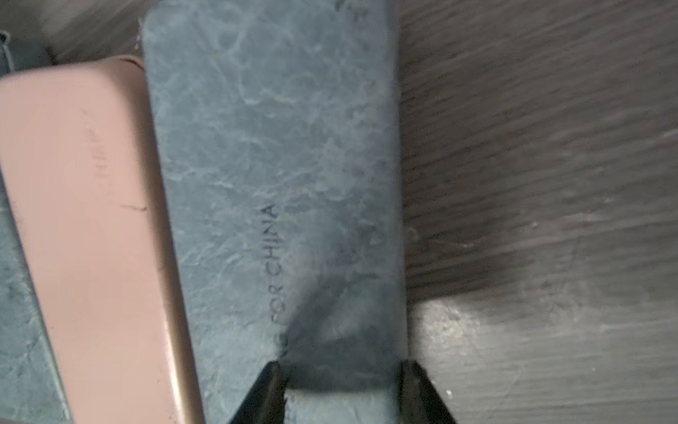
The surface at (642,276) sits 9.2 cm from the camera.
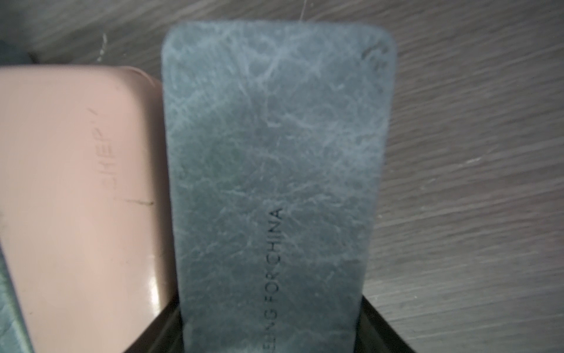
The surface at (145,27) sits 8.2 cm from the camera.
